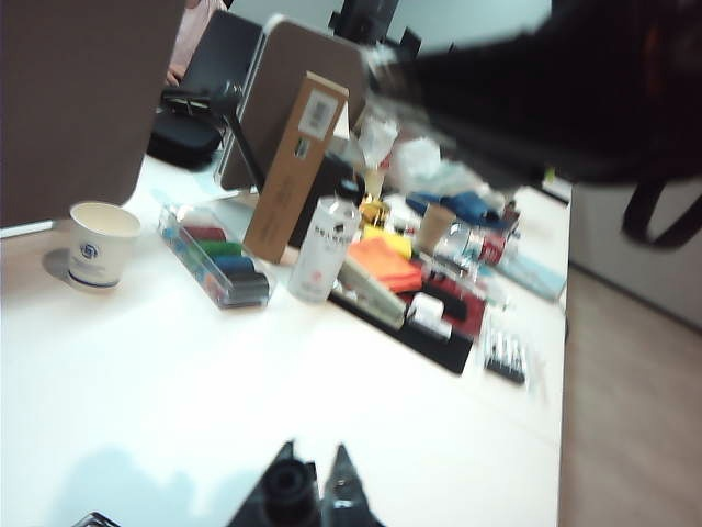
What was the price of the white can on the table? Cannot be determined from the photo.
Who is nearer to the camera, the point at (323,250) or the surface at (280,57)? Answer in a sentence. Depth-wise, of the point at (323,250) and the surface at (280,57), the nearer is the point at (323,250).
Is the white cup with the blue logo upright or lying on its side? The white cup is standing upright.
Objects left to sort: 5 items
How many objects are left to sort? There are 5 items left to sort.
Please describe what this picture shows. The picture shows a tilted view of a white table bearing a cup, a can, a long brown box, a clear container of colourful items and assorted clutter, with a gripper visible at the bottom edge.
